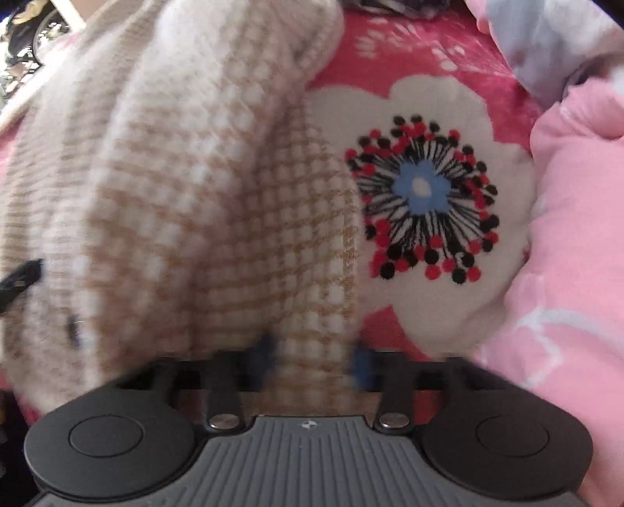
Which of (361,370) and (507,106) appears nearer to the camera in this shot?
(361,370)

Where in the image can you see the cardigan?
(175, 194)

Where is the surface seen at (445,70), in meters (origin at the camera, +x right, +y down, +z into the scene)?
(0.123, -0.178, 0.199)

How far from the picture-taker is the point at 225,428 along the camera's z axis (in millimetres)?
54

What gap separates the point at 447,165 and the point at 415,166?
0.025 meters

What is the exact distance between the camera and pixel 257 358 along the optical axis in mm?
94

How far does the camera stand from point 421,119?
0.187 metres

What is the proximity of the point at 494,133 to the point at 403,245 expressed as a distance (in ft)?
0.437

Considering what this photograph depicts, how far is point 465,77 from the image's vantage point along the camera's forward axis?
19.7 cm

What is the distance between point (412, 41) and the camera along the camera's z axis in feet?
0.695

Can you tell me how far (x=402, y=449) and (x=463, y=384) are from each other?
0.031 m

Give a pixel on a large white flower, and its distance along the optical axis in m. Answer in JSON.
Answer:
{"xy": [424, 187], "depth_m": 0.174}

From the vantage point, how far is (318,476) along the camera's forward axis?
0.134 ft

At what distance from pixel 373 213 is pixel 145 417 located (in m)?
0.156

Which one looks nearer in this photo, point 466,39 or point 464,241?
point 464,241

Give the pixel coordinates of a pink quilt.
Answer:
[565, 254]

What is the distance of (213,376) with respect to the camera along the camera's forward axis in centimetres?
7.6

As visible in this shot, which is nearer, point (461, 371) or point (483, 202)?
point (461, 371)

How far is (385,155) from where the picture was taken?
0.592ft

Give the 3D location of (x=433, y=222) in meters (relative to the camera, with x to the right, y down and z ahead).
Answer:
(0.076, -0.028, 0.168)
